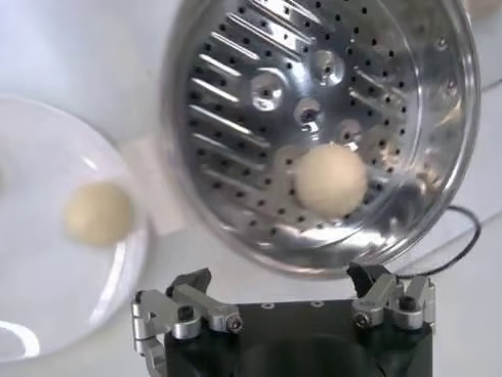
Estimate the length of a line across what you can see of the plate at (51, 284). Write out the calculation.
Real span ≈ 33.2 cm
Edges: (40, 103), (40, 354)
Apparent span = 354 - 103 = 251 px
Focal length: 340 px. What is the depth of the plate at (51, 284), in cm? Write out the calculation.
Depth = focal length × real span / apparent span = 340 × 33.2 / 251 = 45.0 cm
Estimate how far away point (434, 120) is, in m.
0.368
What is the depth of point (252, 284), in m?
0.539
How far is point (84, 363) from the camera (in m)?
0.476
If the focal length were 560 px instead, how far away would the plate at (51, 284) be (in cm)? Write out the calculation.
Depth = focal length × real span / apparent span = 560 × 33.2 / 251 = 74.1 cm
